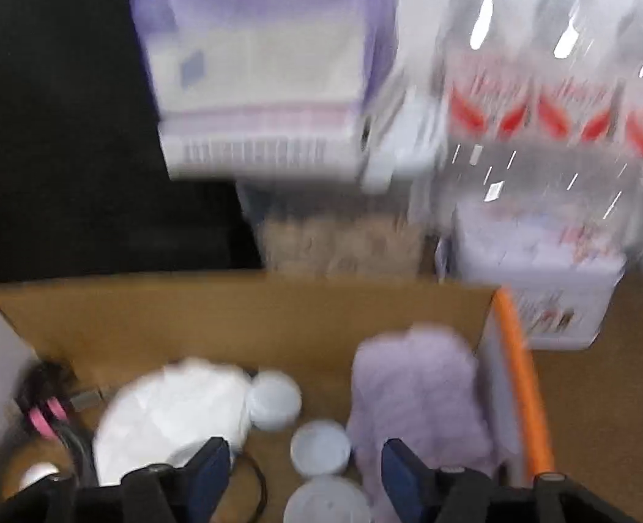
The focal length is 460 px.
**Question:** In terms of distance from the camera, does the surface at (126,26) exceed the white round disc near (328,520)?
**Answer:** yes

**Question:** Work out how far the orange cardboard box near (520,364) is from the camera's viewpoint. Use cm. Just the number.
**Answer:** 16.7

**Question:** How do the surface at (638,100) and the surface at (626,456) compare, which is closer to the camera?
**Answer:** surface at (626,456)

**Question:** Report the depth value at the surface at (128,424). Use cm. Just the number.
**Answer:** 22.0

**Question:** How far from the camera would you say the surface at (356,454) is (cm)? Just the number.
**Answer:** 20.1

